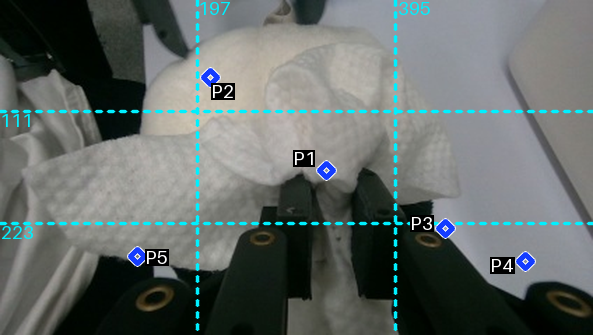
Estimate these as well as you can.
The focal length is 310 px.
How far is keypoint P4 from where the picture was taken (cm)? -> 20.4
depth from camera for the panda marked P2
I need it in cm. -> 13.9
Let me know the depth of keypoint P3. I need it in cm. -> 21.5
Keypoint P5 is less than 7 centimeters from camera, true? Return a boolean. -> false
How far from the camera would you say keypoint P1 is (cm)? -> 8.9
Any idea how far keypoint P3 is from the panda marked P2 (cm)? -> 18.4
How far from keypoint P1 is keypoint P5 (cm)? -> 6.4
